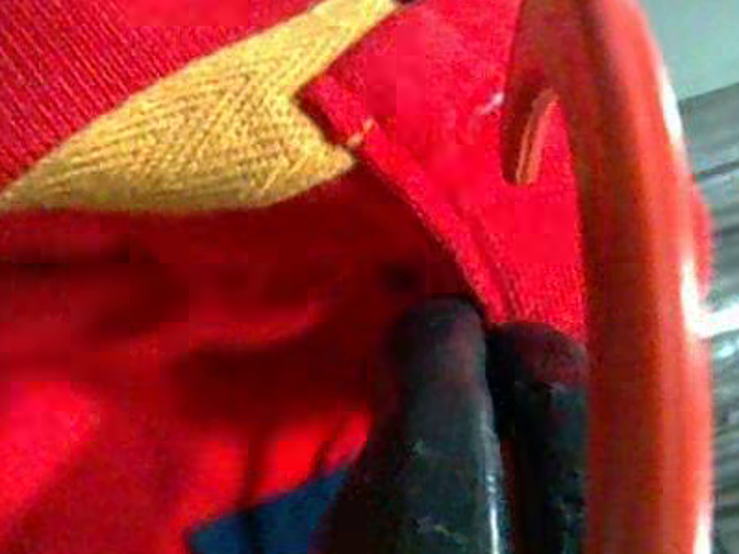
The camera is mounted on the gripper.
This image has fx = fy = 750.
[request] Which has the larger distance to the camera, the spot at (467, 512) or the spot at (478, 289)?
[reply] The spot at (478, 289) is the farther one.
[request] Can you tell how far the spot at (334, 145) is from the camera?
[reply] Estimated at 9.4 centimeters.
[request] How far is the spot at (512, 327) from me, looking through this camera?
[reply] Depth: 8.7 centimeters.
[request] I want to know how far the spot at (495, 304) is from the camera.
[reply] Approximately 9.5 centimeters.
[request] How much distance separates the camera from the spot at (256, 106)?
[reply] 9.0 centimeters.
[request] Where along the depth axis is the spot at (536, 319), counting from the camera?
[reply] I'd say 9.5 centimeters.
